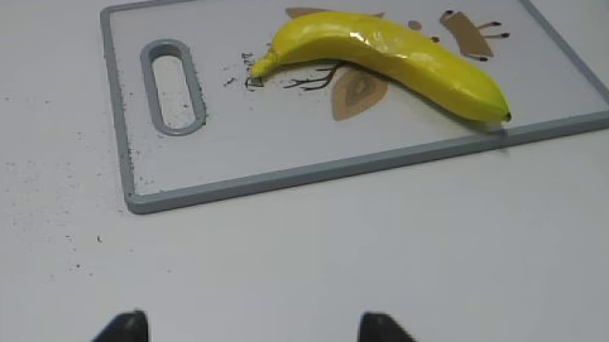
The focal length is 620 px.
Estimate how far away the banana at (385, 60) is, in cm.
43.3
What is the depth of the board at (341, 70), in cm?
47.8
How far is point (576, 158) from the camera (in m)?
0.416
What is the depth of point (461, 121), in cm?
43.1
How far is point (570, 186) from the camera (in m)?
0.402
